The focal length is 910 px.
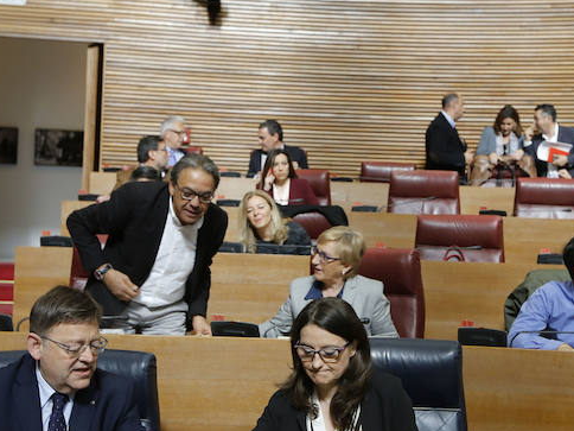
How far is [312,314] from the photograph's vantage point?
82.3 inches

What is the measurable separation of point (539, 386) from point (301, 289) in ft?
3.81

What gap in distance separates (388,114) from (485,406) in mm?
5895

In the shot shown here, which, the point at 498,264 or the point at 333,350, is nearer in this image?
the point at 333,350

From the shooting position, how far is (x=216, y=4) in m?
8.22

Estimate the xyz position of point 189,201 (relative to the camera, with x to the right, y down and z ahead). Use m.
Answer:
(-0.33, -0.05, 3.08)

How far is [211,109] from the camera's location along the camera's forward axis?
8253 mm

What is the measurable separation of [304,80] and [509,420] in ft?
19.7

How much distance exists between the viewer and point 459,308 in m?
4.22

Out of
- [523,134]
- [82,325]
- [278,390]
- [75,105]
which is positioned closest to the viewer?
[82,325]

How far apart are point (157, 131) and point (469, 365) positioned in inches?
233

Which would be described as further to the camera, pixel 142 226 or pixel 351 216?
pixel 351 216

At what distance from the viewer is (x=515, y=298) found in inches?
144

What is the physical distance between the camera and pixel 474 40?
8168mm

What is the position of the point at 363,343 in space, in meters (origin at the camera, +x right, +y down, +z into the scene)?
(0.18, 0.30, 2.13)

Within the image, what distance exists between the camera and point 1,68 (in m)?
10.0

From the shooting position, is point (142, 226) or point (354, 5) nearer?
point (142, 226)

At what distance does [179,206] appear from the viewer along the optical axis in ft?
10.2

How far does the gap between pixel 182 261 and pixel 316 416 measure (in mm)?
1171

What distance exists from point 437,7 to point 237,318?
496cm

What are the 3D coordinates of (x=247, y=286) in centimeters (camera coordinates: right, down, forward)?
(-18, 33, 417)

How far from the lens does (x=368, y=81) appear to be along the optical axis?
8319mm

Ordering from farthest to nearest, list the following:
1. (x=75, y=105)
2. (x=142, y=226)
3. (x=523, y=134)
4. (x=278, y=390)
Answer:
(x=75, y=105)
(x=523, y=134)
(x=142, y=226)
(x=278, y=390)
